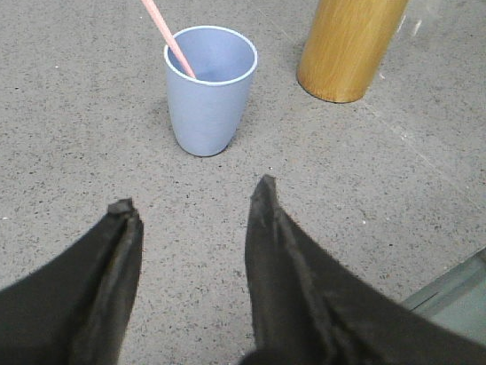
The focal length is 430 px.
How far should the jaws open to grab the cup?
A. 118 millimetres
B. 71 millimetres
B
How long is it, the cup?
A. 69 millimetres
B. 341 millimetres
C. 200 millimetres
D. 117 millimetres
D
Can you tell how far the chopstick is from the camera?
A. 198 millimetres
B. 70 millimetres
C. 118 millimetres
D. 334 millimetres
D
